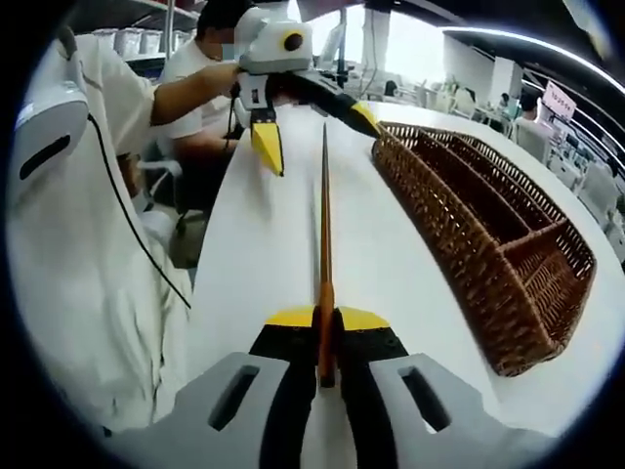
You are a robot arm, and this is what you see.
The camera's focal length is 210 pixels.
Input: What is the depth value of the point at (332, 159)?
Output: ~27.3 centimeters.
Input: What is the depth value of the point at (450, 242)?
Output: ~14.8 centimeters.
Input: What is the depth value of the point at (372, 196)?
Output: ~21.0 centimeters.
Input: What is the depth value of the point at (427, 266)?
Output: ~14.3 centimeters.
Input: What is the depth value of the point at (409, 324)?
Output: ~11.0 centimeters.
Input: What is the depth value of the point at (208, 347)?
Output: ~9.5 centimeters.
Input: Checking: how far is the point at (199, 286) from my camera right now?
Output: ~12.8 centimeters.
Input: Tell me how far it is between the point at (199, 286) and the point at (332, 159).
Output: ~22.1 centimeters.
